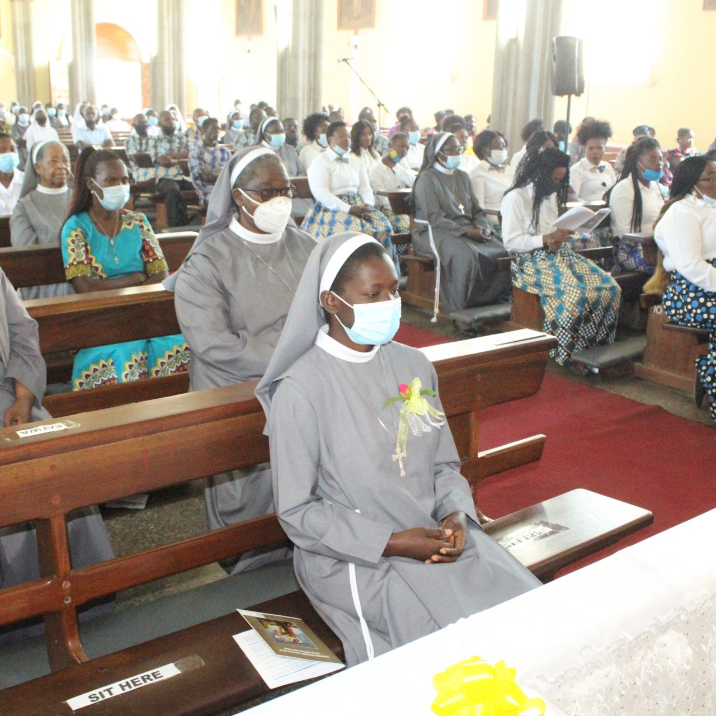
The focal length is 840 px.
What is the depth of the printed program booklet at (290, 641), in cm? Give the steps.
Opposite edges: (237, 610), (344, 667)
Real size ≈ 26.5 cm
Apparent size = √((344 - 237)² + (667 - 610)²) = 121 px
Distance = focal length · real size / apparent size = 840 · 26.5 / 121 = 184.0 cm
